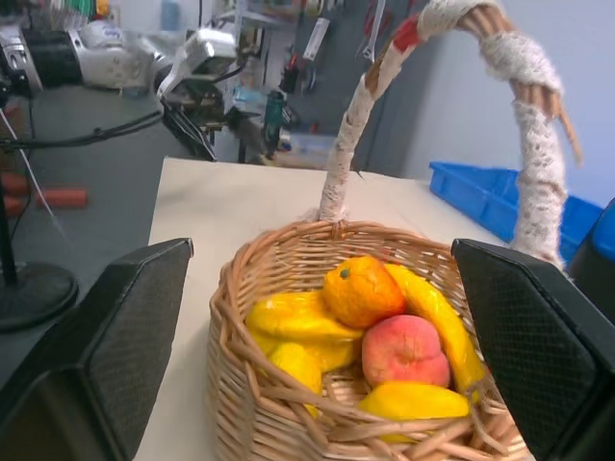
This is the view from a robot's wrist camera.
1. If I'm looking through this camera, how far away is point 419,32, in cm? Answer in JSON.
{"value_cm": 20.5}
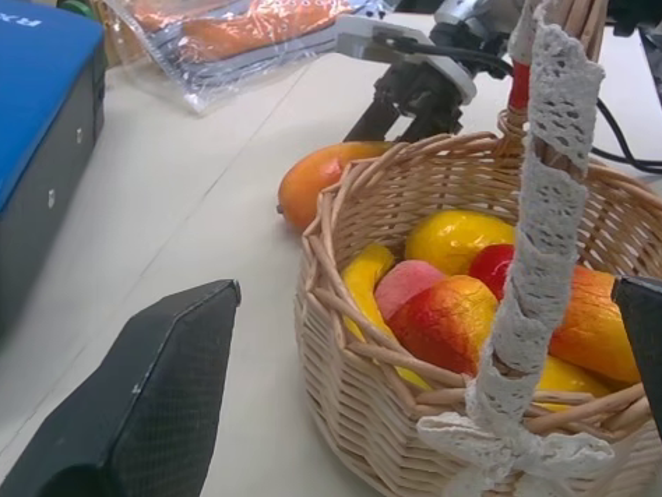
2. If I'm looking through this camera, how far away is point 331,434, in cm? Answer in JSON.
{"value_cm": 25.0}
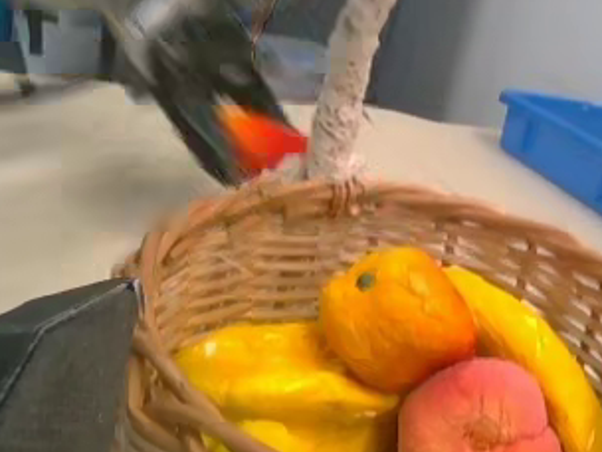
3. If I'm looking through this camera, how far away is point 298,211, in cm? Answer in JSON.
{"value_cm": 30.7}
